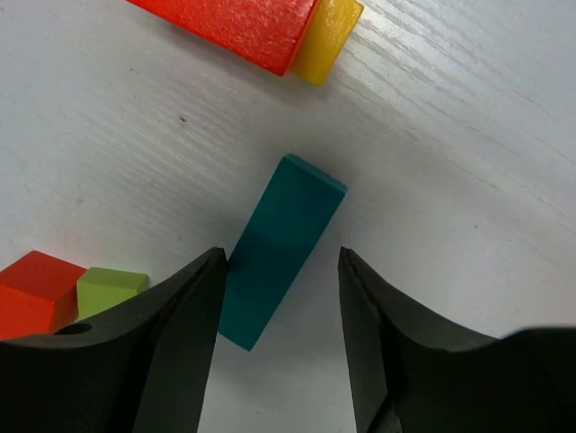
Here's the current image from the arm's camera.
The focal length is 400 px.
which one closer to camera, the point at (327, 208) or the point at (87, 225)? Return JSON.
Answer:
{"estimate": "point at (327, 208)"}
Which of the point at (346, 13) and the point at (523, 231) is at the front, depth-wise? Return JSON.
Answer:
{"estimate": "point at (346, 13)"}
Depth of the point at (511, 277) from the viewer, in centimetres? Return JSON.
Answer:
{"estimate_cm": 16.0}
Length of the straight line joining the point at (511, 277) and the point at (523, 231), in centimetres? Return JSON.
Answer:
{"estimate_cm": 2.0}
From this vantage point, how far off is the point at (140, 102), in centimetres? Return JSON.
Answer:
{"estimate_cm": 14.4}
